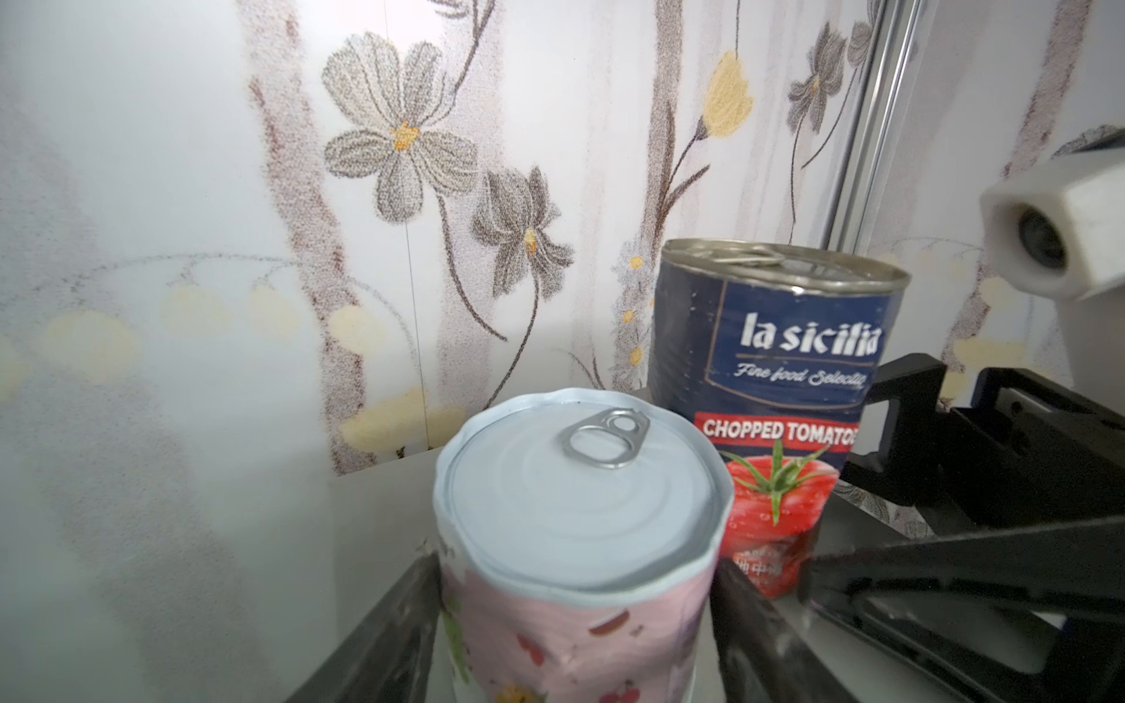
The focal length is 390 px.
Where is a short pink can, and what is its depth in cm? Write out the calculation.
Position in the image: (572, 548)
Opposite edges: (439, 545), (720, 545)
Size in pixels = 720 - 439 = 281 px
Actual size ~ 5.8 cm
Depth = focal length * actual size / size in pixels = 390 * 5.8 / 281 = 8.0 cm
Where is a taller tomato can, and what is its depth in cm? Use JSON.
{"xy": [774, 365], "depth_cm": 10.9}
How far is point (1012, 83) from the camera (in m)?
0.44
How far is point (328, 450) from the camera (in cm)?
27.7
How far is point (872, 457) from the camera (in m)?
0.19
